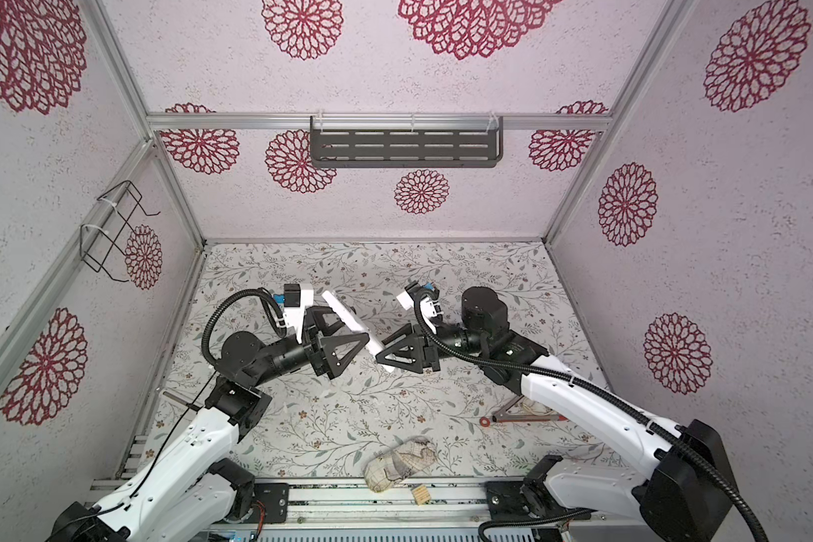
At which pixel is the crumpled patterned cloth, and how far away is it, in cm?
(409, 457), 77.8 cm
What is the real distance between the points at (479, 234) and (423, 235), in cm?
19.4
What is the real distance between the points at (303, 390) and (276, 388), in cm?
6.9
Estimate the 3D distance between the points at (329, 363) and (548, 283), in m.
0.846
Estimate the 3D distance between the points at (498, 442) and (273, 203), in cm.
89.9
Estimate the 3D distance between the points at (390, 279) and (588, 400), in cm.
69.5
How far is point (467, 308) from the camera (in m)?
0.584
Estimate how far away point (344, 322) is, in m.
0.627
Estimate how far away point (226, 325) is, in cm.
103.2
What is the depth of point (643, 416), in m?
0.452
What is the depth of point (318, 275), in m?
1.145
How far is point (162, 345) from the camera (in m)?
1.043
